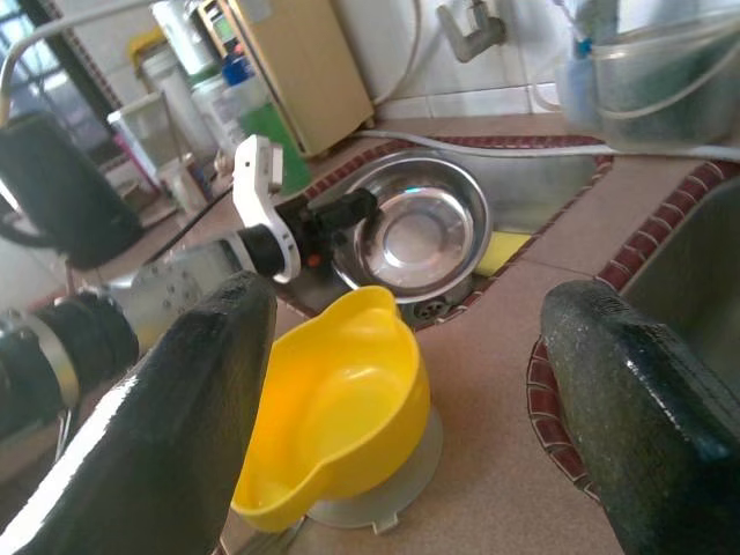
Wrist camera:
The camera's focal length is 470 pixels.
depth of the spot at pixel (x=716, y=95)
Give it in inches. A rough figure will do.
14 in
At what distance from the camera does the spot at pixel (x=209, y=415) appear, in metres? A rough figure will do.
0.06 m
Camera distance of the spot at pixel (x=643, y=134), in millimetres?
398 mm
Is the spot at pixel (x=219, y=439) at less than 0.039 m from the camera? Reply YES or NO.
NO
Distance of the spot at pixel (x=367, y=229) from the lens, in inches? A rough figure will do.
18 in
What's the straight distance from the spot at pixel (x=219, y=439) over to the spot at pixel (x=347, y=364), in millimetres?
234 mm
